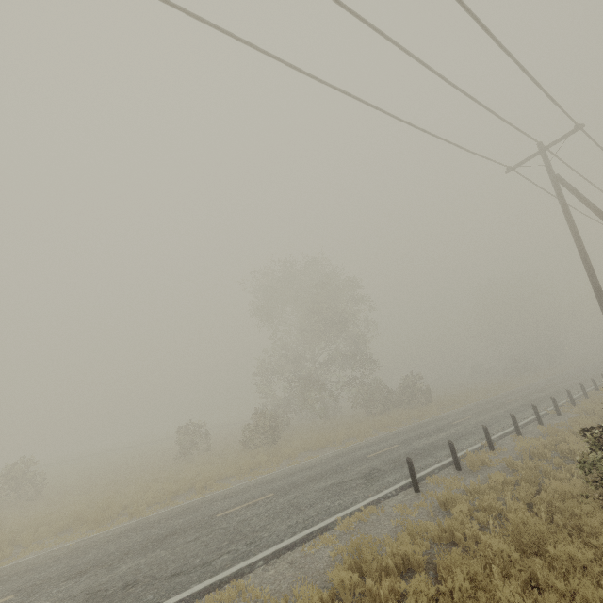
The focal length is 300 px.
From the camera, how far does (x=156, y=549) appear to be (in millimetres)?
8703

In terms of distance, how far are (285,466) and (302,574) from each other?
1073cm

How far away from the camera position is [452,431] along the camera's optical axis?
1652 cm

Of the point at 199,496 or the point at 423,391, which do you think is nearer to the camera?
the point at 199,496

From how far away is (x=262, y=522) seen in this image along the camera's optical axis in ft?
30.6

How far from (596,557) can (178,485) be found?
657 inches

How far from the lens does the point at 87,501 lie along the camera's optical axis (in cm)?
1636

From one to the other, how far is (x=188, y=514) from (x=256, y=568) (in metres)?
5.27

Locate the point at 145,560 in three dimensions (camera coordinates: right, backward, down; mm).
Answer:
(-4243, -8203, 7037)

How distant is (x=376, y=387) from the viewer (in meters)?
30.4

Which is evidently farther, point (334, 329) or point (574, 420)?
point (334, 329)

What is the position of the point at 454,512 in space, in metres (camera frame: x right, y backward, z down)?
(3.76, -7.41, 5.17)

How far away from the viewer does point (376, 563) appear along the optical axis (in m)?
6.12

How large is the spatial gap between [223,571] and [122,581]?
2.58 meters

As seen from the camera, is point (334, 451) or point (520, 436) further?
point (334, 451)

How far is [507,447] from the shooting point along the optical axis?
42.8 feet

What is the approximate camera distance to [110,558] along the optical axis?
342 inches

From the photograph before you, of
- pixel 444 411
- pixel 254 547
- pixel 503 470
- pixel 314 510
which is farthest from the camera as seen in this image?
pixel 444 411

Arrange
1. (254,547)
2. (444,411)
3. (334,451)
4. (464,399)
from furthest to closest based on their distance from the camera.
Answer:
1. (464,399)
2. (444,411)
3. (334,451)
4. (254,547)

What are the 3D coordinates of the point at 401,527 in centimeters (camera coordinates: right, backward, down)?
(265, -797, 597)

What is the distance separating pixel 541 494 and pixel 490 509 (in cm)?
139
